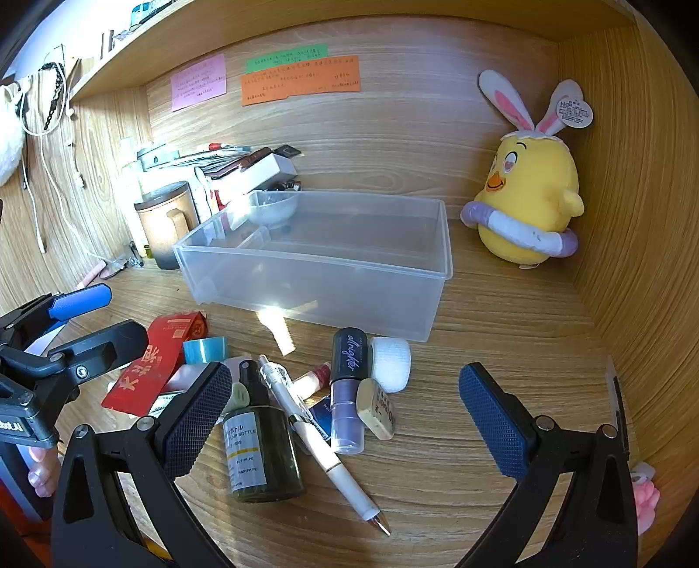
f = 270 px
1. The spot at pixel (451, 201) and the small eraser-like block at pixel (377, 408): distance?
36.8cm
2. Depth reading at the spot at pixel (347, 211)?
33.0cm
3. What's the z-distance of the yellow plush chick at pixel (524, 192) from the camera?
23.3cm
4. Depth check: is the translucent plastic bin at pixel (315, 271) in front of the dark spray bottle at pixel (258, 450) from the camera's point of view? Return a boolean.
false
5. What's the camera depth reading for the white pen at pixel (318, 441)?
14.1cm
6. What is the true 3D distance from the dark spray bottle at pixel (258, 450) to the translucent plastic bin at pixel (315, 271)?
13.2cm
